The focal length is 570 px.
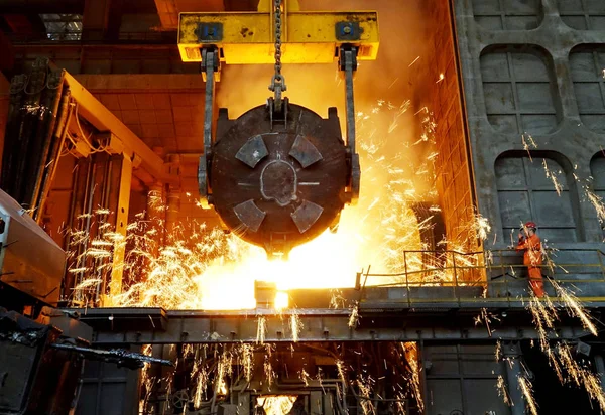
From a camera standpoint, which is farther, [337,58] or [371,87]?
[371,87]

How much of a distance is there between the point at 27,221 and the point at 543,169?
798 centimetres

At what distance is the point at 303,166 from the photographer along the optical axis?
18.8 ft

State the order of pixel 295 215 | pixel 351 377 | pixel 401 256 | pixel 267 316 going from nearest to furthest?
pixel 295 215 < pixel 267 316 < pixel 351 377 < pixel 401 256

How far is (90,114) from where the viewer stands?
1010cm

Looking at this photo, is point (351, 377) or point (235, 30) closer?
point (235, 30)

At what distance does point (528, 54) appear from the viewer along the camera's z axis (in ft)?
33.7

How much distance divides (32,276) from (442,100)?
8665 mm

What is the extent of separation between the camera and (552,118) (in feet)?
32.3

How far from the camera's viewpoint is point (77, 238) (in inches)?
421

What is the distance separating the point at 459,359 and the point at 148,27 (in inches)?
439

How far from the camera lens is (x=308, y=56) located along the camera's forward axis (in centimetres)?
624

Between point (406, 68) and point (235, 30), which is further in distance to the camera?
point (406, 68)

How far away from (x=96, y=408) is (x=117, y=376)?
465mm

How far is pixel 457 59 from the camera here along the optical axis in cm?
1027

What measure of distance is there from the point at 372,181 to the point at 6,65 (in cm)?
835

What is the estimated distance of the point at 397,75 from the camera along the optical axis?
12.5 metres

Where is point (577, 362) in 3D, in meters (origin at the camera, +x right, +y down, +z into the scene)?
(3.84, 2.16, 7.96)

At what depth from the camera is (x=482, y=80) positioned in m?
10.0

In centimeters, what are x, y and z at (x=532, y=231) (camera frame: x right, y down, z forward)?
(334, 34, 826)

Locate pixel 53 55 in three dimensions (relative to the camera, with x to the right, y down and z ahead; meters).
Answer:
(-5.93, -3.62, 13.59)

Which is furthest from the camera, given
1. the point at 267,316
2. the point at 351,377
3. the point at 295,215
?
the point at 351,377

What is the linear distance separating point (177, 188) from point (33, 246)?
9.39 m
